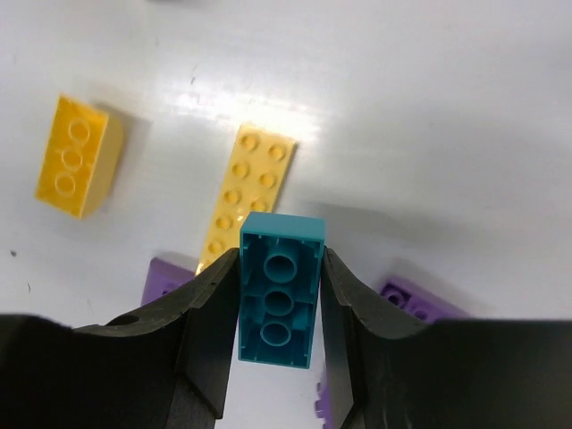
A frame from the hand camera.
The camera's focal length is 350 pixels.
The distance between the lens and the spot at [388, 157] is 19.1 centimeters.
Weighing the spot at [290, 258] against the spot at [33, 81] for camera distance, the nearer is the spot at [290, 258].
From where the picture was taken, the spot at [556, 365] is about 3.1 centimeters away.
